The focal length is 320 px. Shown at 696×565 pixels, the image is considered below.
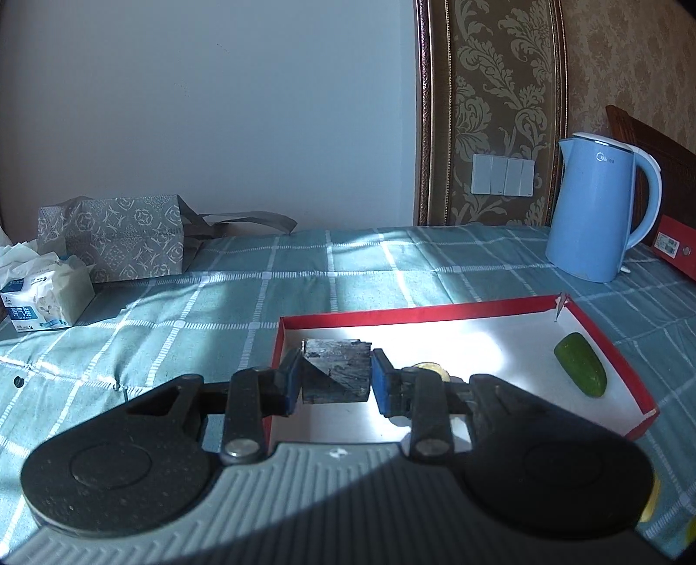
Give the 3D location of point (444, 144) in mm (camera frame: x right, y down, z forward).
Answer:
(215, -264, 592)

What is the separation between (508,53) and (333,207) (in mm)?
544

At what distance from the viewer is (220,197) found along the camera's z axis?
0.683 m

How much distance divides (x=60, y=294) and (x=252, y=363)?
280mm

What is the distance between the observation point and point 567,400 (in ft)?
0.709

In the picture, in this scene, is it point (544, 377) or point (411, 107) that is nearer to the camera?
point (544, 377)

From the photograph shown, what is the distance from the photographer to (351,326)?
300 millimetres

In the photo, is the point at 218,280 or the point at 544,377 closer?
the point at 544,377

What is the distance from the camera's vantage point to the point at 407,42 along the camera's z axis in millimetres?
524

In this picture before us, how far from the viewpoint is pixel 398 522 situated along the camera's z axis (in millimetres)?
41

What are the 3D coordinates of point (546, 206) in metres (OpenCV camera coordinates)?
(0.523, -0.175, 0.677)

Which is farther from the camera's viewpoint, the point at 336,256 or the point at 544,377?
the point at 336,256

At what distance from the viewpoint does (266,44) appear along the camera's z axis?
0.541m

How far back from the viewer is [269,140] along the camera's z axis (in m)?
0.635

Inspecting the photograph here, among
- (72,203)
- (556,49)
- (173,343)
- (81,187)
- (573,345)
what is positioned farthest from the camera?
(81,187)

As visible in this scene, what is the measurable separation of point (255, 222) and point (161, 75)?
0.434 metres

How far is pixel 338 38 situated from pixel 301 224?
0.424m

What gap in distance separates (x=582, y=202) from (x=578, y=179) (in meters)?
0.037

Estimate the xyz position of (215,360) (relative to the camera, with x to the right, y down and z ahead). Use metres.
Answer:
(-0.116, 0.081, 0.286)

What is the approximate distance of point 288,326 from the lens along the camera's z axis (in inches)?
11.55

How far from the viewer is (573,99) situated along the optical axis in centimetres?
59.9

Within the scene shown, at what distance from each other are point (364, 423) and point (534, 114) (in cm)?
73.8

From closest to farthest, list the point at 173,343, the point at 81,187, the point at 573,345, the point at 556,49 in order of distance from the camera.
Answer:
the point at 573,345
the point at 173,343
the point at 556,49
the point at 81,187
